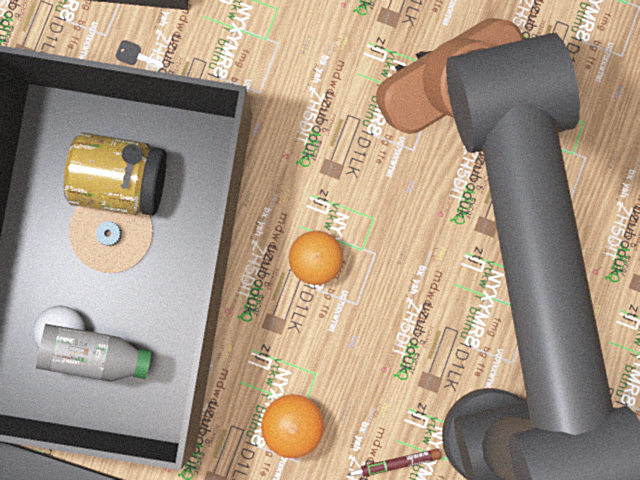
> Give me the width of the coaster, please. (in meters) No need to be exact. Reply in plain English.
Maybe 0.1 meters.
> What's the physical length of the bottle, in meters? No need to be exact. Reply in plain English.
It's 0.1 meters long.
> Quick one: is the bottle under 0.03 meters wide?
No
